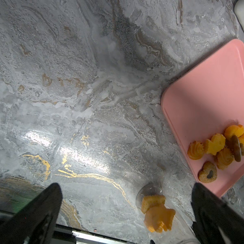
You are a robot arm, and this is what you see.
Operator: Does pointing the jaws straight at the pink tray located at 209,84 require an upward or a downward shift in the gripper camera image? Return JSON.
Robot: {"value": "up"}
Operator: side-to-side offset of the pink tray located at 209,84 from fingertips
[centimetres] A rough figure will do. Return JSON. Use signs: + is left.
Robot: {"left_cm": -17}
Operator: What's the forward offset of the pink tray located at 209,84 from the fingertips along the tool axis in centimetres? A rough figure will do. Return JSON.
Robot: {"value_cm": 22}
